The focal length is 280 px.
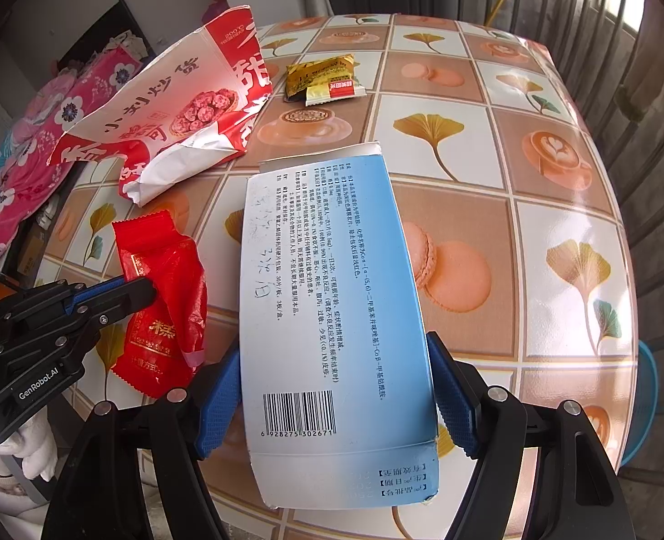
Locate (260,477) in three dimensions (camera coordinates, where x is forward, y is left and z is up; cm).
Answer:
(8.6, 2.9, -8.2)

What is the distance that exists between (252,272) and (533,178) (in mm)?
207

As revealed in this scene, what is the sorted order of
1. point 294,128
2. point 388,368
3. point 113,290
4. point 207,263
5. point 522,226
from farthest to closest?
point 294,128
point 207,263
point 522,226
point 113,290
point 388,368

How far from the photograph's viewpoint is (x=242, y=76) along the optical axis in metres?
0.21

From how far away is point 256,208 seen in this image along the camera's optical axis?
0.14 meters

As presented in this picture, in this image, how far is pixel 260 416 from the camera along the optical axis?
0.316 ft

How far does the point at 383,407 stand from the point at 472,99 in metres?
0.27

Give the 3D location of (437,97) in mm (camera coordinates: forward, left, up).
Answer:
(213, -98, 163)

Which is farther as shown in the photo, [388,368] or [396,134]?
[396,134]

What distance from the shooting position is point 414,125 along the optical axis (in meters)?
0.20

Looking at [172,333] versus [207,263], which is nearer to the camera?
[172,333]

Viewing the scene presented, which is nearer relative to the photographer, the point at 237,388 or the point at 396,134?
the point at 237,388

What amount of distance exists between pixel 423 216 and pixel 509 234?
59 mm

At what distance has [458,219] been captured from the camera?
6.42 inches

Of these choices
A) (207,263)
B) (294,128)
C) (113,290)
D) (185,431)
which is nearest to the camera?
(185,431)

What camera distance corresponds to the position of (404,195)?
176 millimetres

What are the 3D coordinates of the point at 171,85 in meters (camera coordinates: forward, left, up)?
(0.149, 0.121, 0.137)

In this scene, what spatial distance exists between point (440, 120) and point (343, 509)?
0.873ft

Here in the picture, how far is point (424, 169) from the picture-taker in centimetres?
18.2

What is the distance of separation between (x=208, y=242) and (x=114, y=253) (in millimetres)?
119

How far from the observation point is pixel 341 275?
11.7cm

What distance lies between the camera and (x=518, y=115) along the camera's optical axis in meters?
0.19

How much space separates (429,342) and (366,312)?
0.03 meters
